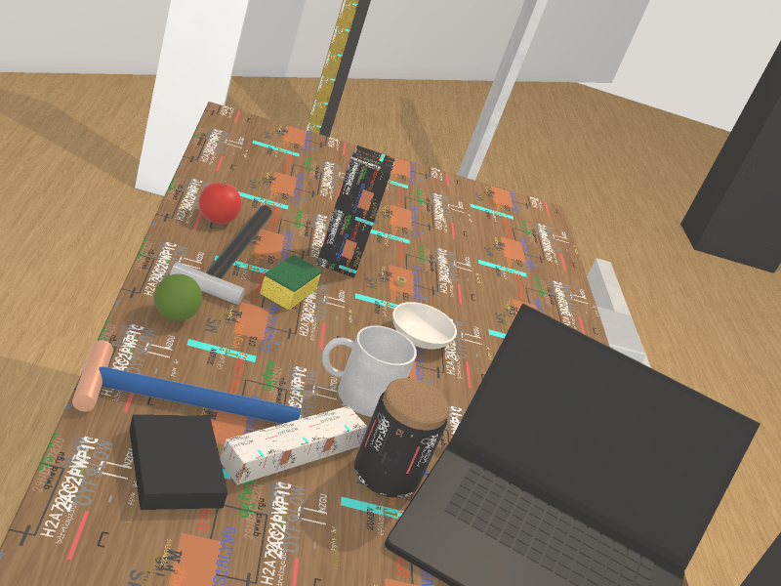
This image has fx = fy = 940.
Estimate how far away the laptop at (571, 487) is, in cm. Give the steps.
Physical size ≈ 34.7 cm
Edges: (456, 428), (695, 550)
Size in the image = √((695 − 456)² + (550 − 428)²) = 268 px
Distance from the camera = focal length × physical size ÷ size in the image = 940 × 34.7 ÷ 268 = 121.7 cm
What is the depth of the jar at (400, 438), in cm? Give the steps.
Physical size ≈ 14.9 cm
Edges: (376, 493), (425, 383)
Size in the image = √((425 − 376)² + (493 − 383)²) = 120 px
Distance from the camera = focal length × physical size ÷ size in the image = 940 × 14.9 ÷ 120 = 116.7 cm
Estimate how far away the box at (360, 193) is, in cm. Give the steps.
Physical size ≈ 21.0 cm
Edges: (334, 269), (375, 151)
Size in the image = √((375 − 334)² + (269 − 151)²) = 125 px
Distance from the camera = focal length × physical size ÷ size in the image = 940 × 21.0 ÷ 125 = 157.9 cm
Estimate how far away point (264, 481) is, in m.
1.14
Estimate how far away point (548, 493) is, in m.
1.26
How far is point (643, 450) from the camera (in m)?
1.25
